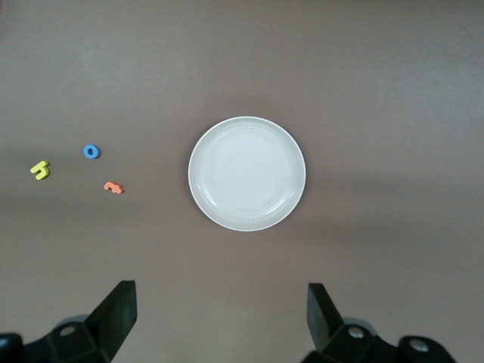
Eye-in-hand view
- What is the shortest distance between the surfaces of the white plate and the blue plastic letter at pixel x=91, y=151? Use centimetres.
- 16 centimeters
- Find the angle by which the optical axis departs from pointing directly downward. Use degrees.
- 13 degrees
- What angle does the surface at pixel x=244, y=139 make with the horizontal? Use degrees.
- 4 degrees
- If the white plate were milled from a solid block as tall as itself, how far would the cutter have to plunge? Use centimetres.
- 2 centimeters
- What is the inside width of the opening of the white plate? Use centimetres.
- 19 centimeters
